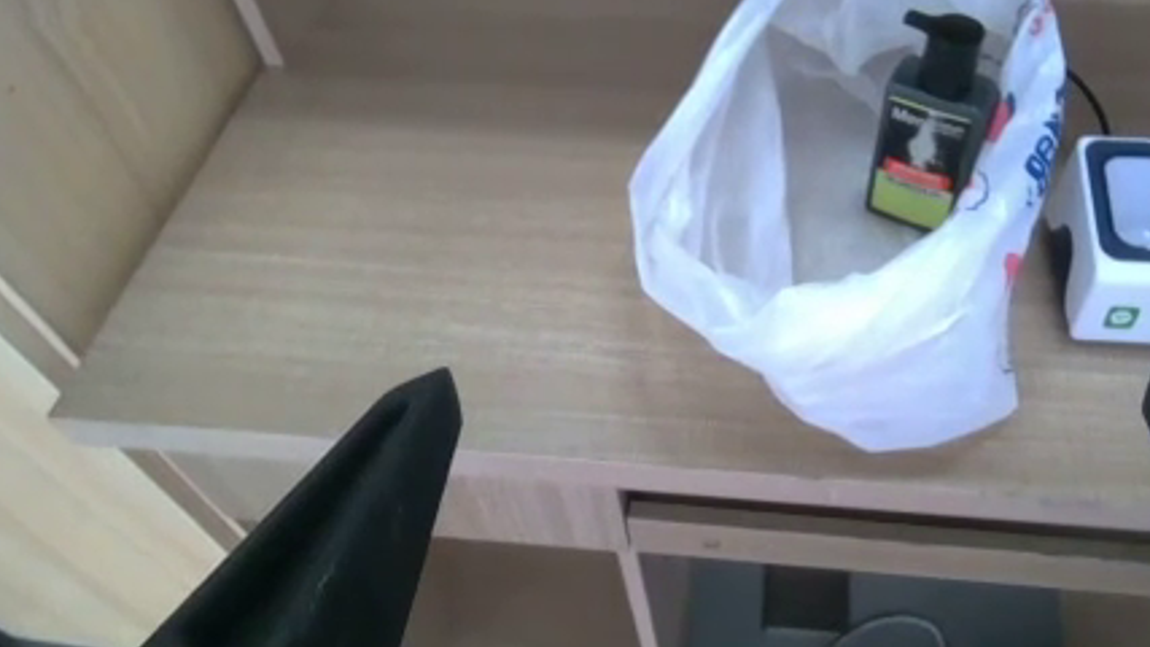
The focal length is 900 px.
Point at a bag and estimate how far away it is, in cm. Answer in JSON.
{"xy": [852, 303], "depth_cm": 42.2}
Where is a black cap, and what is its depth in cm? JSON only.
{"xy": [952, 28], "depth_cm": 48.3}
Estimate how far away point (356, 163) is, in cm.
61.8
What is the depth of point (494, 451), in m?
0.487
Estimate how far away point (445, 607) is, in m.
1.049
